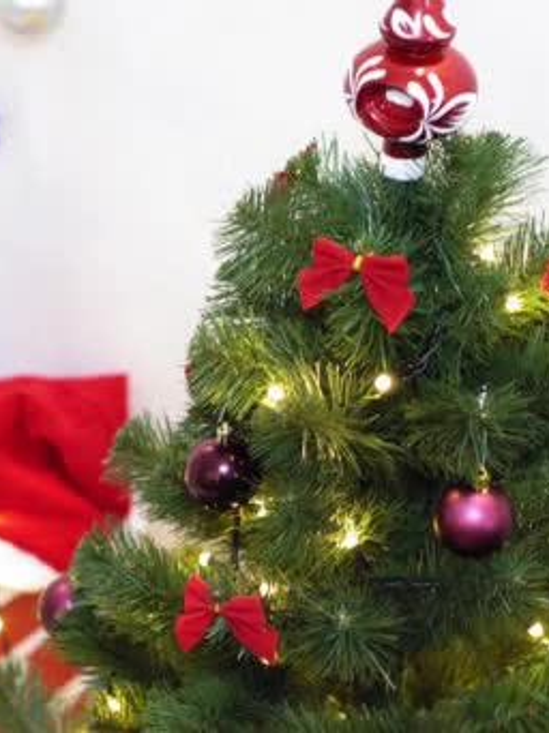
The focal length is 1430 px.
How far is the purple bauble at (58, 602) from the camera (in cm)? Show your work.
Endpoints: (72, 582), (40, 618)
Real size ≈ 4.3 cm
Size in pixels = √((72 − 40)² + (618 − 582)²) = 48 px
Distance from the camera = focal length × real size ÷ size in pixels = 1430 × 4.3 ÷ 48 = 128.1 cm
